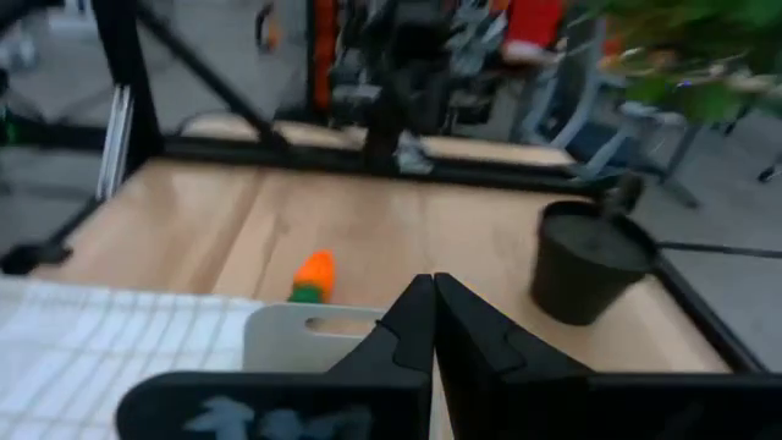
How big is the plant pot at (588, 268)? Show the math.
True span ≈ 10.8 cm
Opposite edges: (586, 324), (599, 222)
Apparent span = sqrt((599 - 586)^2 + (324 - 222)^2) = 103 px
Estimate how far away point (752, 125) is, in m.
4.506
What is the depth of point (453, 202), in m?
0.608
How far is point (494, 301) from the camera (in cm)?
44.0
